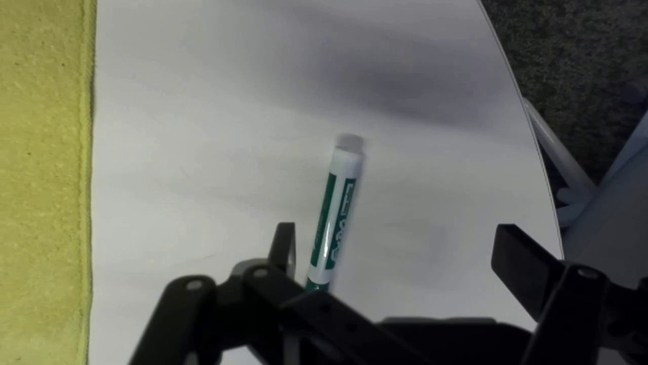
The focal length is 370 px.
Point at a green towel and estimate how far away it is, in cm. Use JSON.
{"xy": [43, 183], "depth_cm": 23.2}
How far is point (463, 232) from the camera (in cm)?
27.4
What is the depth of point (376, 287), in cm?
28.1
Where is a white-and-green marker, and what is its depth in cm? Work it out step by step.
Pixel: (333, 218)
Edge pixels: (320, 210), (348, 216)
Size in pixels = √((348 - 320)² + (216 - 210)²) = 29 px
Actual size ≈ 1.8 cm
Distance from the camera = focal length · actual size / size in pixels = 370 · 1.8 / 29 = 23.0 cm
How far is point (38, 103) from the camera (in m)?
0.219
